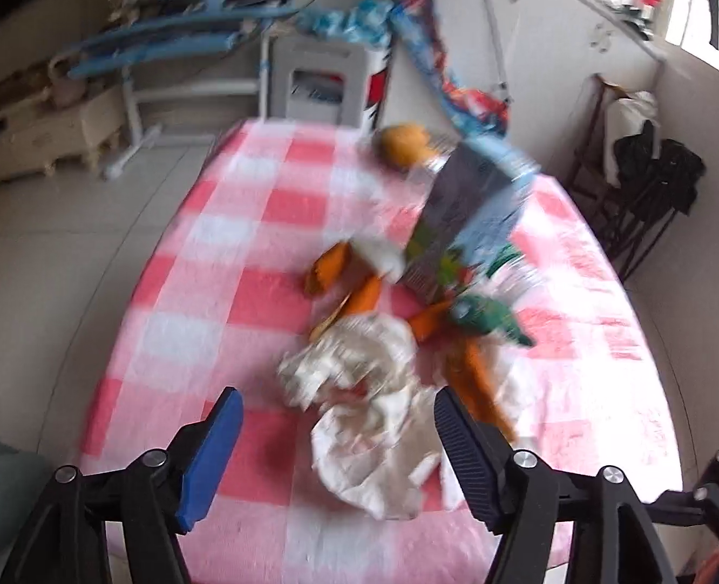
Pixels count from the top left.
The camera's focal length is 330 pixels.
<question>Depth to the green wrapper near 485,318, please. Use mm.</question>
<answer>Roughly 203 millimetres from the viewpoint.</answer>
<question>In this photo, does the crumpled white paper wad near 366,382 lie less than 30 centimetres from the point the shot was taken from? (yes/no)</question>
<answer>Yes</answer>
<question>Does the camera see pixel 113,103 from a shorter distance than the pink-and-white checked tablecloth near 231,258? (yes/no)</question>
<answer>No</answer>
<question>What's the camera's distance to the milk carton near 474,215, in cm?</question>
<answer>Close to 18.9 centimetres.</answer>
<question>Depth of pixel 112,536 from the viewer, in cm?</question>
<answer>I'd say 10.2 centimetres.</answer>
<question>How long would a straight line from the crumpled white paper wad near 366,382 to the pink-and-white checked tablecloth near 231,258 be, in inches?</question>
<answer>I get 5.8 inches.</answer>
